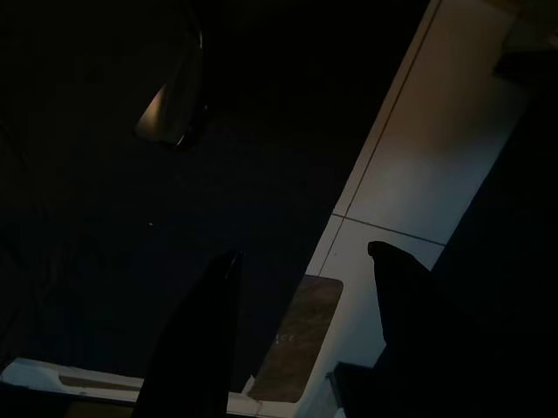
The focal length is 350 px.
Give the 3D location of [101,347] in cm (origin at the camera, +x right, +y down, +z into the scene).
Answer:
(-38.4, 30.7, 74.9)

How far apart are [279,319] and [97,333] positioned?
1.255 ft

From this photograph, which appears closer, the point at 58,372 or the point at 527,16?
the point at 527,16

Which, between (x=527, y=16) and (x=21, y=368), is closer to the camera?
(x=527, y=16)

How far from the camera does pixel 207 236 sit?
26.32 inches

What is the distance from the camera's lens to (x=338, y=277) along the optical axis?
0.755 meters

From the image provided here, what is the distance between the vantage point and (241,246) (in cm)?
68.4

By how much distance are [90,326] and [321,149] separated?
23.10 inches

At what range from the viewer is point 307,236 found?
698 millimetres

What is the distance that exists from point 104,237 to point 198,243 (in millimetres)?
168

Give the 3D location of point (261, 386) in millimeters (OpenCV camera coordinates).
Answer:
(-47, 441, 851)

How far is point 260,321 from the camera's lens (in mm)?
776

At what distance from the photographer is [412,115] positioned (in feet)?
2.054

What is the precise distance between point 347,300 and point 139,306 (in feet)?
1.442

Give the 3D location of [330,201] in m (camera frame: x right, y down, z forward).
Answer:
(0.092, -0.005, 0.673)

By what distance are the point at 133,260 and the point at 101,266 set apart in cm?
6.0

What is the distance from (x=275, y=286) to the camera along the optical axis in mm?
739

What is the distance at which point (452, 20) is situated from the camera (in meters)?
0.572

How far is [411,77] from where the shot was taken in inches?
23.58

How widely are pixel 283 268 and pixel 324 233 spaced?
111mm
